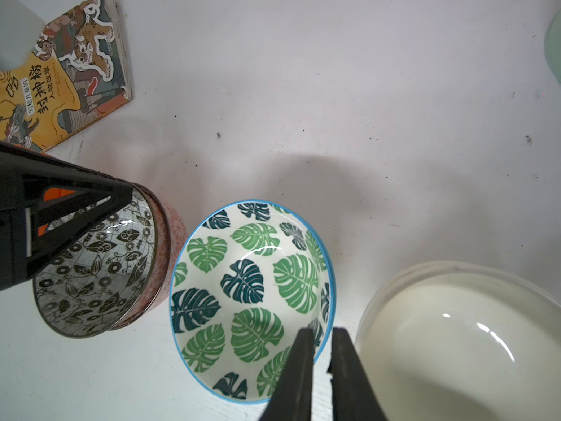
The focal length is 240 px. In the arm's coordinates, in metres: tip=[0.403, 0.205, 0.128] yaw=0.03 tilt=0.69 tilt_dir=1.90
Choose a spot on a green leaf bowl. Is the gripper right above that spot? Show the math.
Green leaf bowl: at (254, 275)
Spot straight below the gripper: (351, 293)
Error right in the picture: about -0.083 m
Error up in the picture: about 0.013 m
Picture right, in the arm's axes = (cos(yaw), sin(yaw)) = (cos(0.03), sin(0.03)) = (1.000, 0.030)
Picture up, in the arm's axes = (-sin(yaw), cos(yaw)) = (-0.030, 1.000)
Move = error right * picture right + error up * picture up = -0.083 * (1.000, 0.030) + 0.013 * (-0.030, 1.000) = (-0.083, 0.011) m
Goal = tip + move = (0.403, 0.205) + (-0.083, 0.011) = (0.320, 0.216) m
Length of the move = sqrt((-0.083)^2 + 0.011^2) = 0.084 m
Lined up (within 0.02 m)? 0.084 >= 0.02, so no
